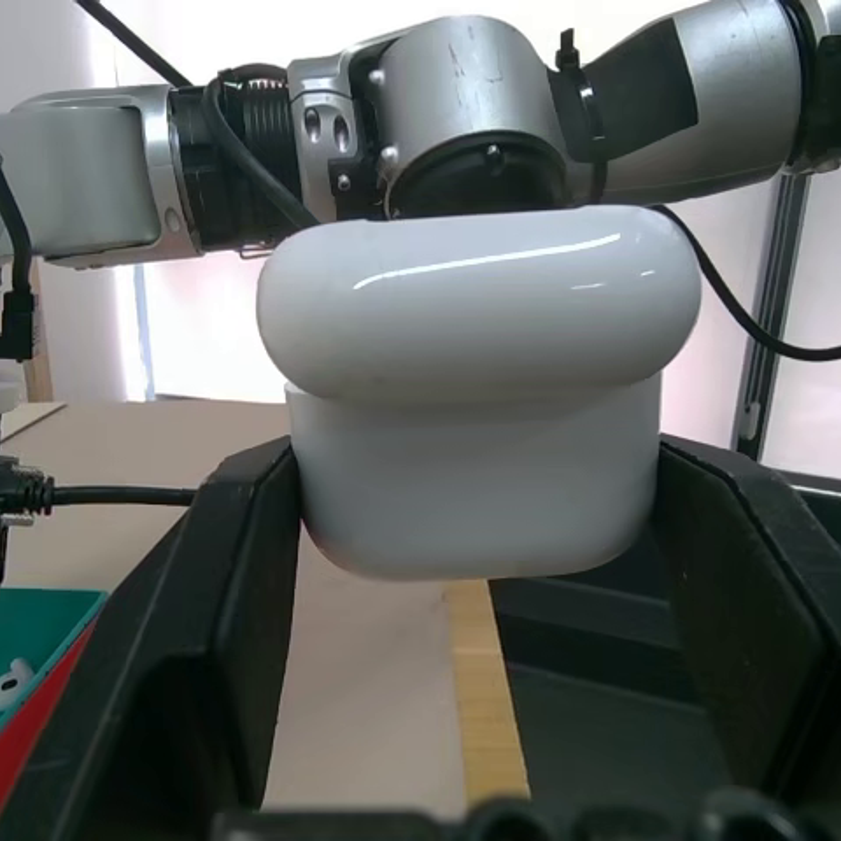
How wide does the case measure? Give it in m. Round it. 0.05 m
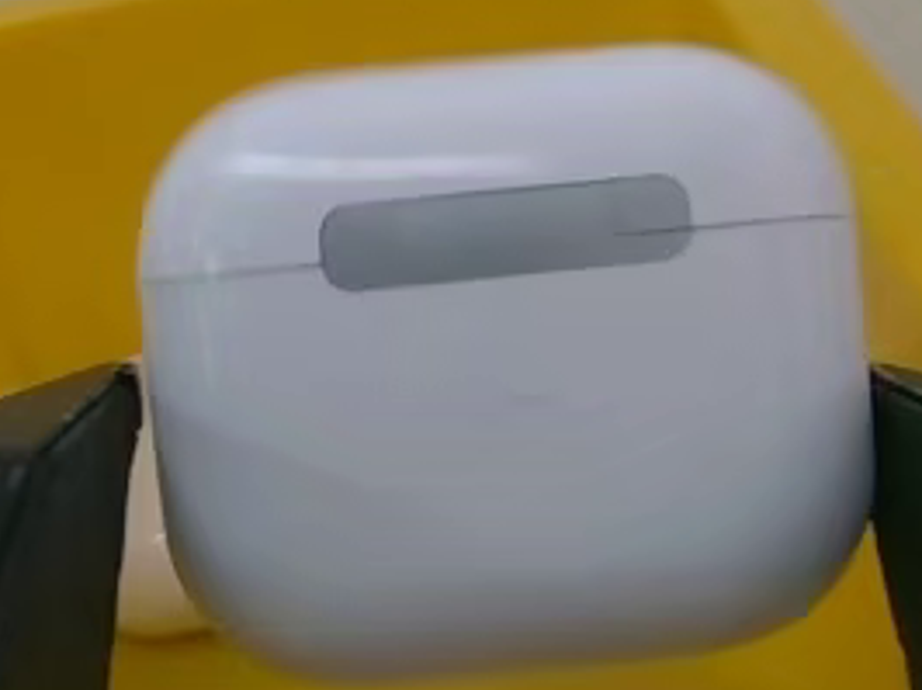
How wide does the white case measure? Give it in m. Round it. 0.05 m
